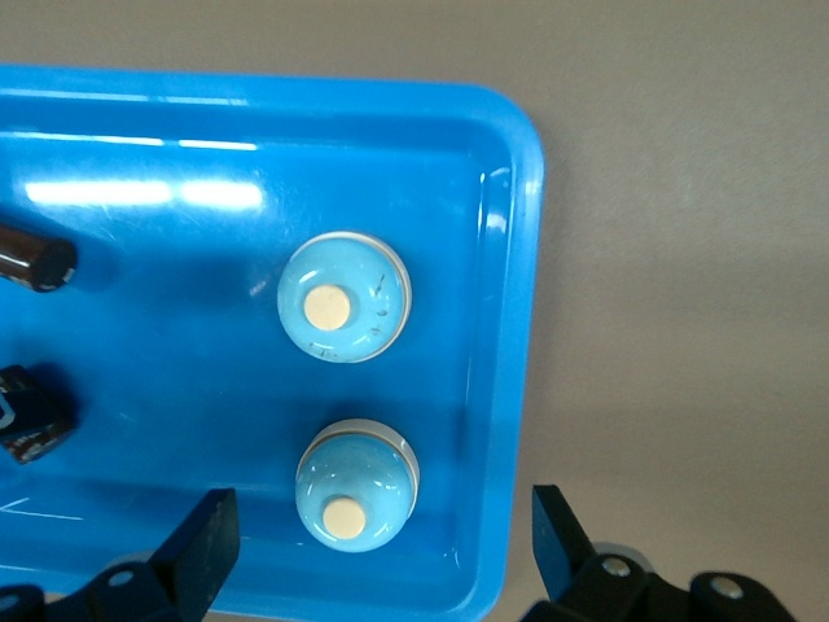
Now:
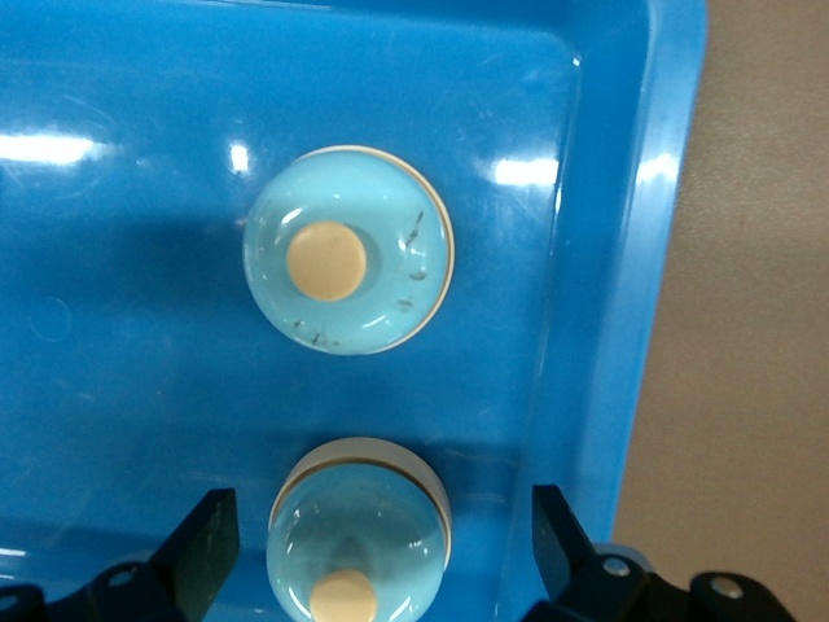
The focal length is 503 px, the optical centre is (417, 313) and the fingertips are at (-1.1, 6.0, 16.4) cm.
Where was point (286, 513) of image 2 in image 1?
[307, 467]
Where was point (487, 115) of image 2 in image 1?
[428, 210]
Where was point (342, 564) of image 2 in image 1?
[343, 494]
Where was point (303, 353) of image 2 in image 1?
[316, 362]
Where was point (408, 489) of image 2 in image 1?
[386, 450]
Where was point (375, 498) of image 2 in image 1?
[364, 454]
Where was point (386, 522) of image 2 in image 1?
[372, 471]
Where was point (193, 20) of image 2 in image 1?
[240, 155]
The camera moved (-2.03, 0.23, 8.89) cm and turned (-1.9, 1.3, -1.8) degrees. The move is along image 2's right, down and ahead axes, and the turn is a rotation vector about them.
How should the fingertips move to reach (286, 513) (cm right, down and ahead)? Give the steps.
Match in image 1: (307, 467)
Lens distortion: small
Corrected for the turn = (307, 467) rotated by (1.9, -1.3, 1.8) degrees = (292, 446)
Parallax in y = 446 − 513 = -67 px
Pixels from centre = 446 − 313 = 133 px
Depth = (focal length × move down − pixels from centre × move ahead) / parallax = (503 × 0.23 − 133 × 8.89) / (-67) = (115.69 − 1182.37) / (-67) = -1066.68 / (-67) = 15.9 cm
Right of the camera = (x − centre x) × depth / focal length = (286 − 417) × 15.9 / 503 = -4.1 cm
Down from the camera = (y − centre y) × depth / focal length = (513 − 313) × 15.9 / 503 = 6.3 cm
Offset = (right, down, depth) − fingertips = (-4.1, 6.3, 15.9) − (-1.1, 6.0, 16.4) = (-3.0, 0.3, -0.5) cm
Would closing now pinch that exact spot? maybe
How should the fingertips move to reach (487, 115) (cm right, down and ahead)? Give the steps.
Match in image 1: (428, 210)
Lens distortion: small
Corrected for the turn = (428, 210) rotated by (1.9, -1.3, 1.8) degrees = (420, 193)
Parallax in y = 193 − 115 = 78 px
Pixels from centre = 193 − 313 = -120 px
Depth = (focal length × move down − pixels from centre × move ahead) / parallax = (503 × 0.23 − (-120) × 8.89) / 78 = (115.69 − (-1066.8)) / 78 = 1182.49 / 78 = 15.2 cm
Right of the camera = (x − centre x) × depth / focal length = (487 − 417) × 15.2 / 503 = 2.1 cm
Down from the camera = (y − centre y) × depth / focal length = (115 − 313) × 15.2 / 503 = -6.0 cm
Offset = (right, down, depth) − fingertips = (2.1, -6.0, 15.2) − (-1.1, 6.0, 16.4) = (3.2, -12.0, -1.2) cm
Would closing now pinch that exact spot? no
